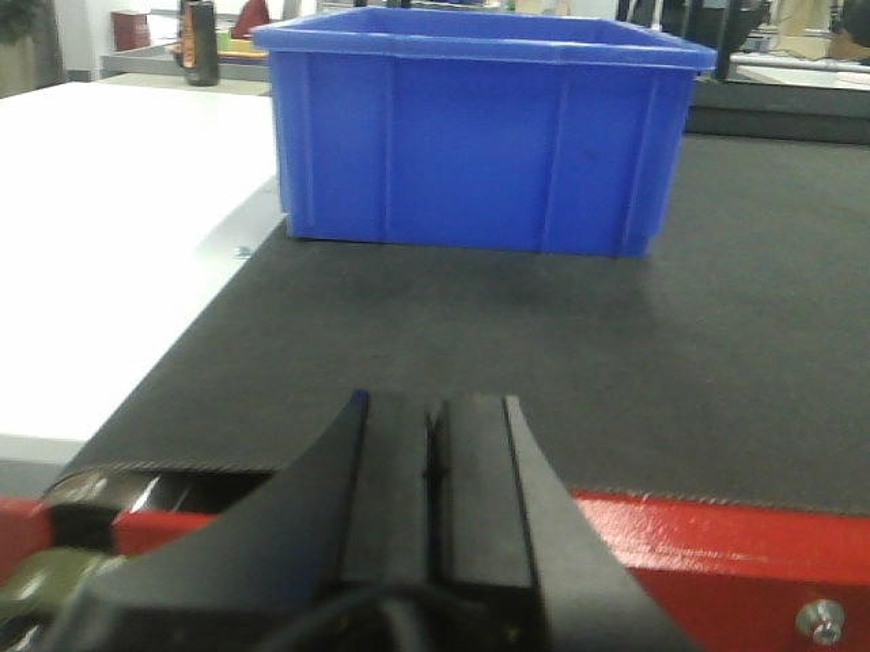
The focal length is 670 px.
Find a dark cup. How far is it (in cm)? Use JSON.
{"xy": [201, 29], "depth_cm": 119.7}
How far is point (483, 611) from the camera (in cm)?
7.2
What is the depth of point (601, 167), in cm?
53.1
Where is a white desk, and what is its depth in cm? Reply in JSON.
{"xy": [108, 231], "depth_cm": 64.1}
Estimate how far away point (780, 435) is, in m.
0.350
